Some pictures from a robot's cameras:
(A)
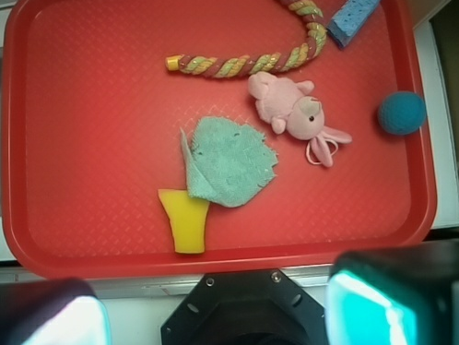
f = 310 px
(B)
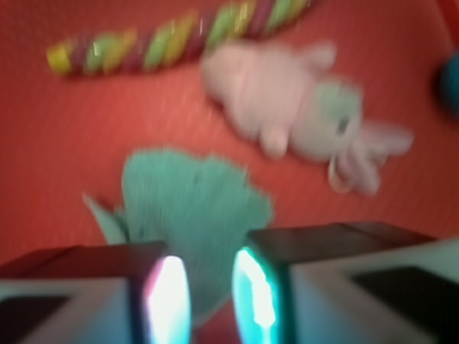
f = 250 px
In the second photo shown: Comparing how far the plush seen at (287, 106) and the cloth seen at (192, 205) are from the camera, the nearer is the plush.
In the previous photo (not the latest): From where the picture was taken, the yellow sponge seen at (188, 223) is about 25.6 cm away.
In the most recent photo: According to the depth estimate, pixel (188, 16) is 13.0 cm from the camera.
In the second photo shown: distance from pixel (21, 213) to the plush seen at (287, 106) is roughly 16.1 cm
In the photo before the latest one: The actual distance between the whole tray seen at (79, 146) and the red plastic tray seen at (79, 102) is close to 4.4 cm.
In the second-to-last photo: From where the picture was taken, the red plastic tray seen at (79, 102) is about 28.9 cm away.
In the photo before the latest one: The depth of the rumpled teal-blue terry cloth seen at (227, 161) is 27.5 cm.
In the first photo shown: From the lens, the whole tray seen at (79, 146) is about 28.3 cm away.
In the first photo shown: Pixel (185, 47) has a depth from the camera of 30.0 cm.
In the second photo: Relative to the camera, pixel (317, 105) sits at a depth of 10.4 cm.
